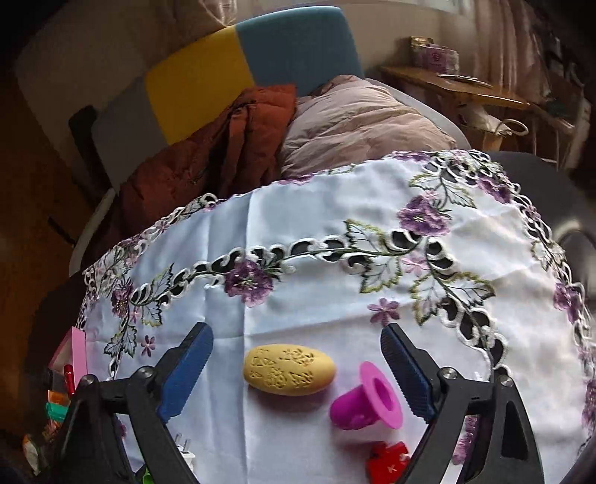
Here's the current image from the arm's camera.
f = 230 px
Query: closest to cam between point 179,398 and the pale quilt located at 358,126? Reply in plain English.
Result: It looks like point 179,398 is nearer.
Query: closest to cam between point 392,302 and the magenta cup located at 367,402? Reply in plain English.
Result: It looks like the magenta cup located at 367,402 is nearer.
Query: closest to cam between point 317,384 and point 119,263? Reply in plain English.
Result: It looks like point 317,384 is nearer.
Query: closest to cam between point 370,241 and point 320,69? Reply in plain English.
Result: It looks like point 370,241 is nearer.
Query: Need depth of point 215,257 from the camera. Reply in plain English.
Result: Approximately 10.8 inches.
